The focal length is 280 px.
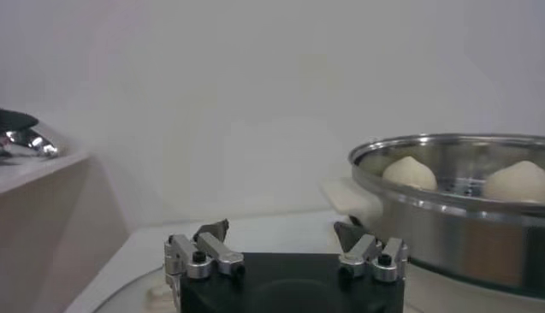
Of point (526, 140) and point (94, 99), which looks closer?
point (526, 140)

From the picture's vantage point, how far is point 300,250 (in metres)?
0.547

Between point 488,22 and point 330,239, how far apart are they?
57.5cm

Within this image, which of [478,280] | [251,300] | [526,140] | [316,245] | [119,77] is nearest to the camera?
[251,300]

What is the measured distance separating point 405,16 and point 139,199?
74.0 centimetres

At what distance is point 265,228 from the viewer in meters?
0.636

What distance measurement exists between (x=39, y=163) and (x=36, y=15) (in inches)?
12.33

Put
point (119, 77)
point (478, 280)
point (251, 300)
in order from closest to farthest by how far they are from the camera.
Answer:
1. point (251, 300)
2. point (478, 280)
3. point (119, 77)

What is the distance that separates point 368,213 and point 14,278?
3.057ft

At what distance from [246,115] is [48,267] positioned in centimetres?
65.7

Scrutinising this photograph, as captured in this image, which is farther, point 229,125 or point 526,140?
point 229,125

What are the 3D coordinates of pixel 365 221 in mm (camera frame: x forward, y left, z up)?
(300, -100, -69)

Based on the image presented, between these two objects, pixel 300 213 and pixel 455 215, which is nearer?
pixel 455 215

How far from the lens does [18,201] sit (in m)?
0.682

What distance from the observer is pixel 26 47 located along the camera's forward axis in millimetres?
600

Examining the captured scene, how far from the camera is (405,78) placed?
63.1 centimetres

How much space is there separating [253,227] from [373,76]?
43.6 centimetres

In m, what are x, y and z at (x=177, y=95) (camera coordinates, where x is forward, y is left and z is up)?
(0.635, 0.214, 0.138)

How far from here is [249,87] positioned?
0.634 metres

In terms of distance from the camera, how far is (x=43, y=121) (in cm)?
64.0

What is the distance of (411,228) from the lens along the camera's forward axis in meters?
0.255

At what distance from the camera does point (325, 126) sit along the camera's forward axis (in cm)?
65.9

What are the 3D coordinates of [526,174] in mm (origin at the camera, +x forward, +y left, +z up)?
(337, -308, -22)
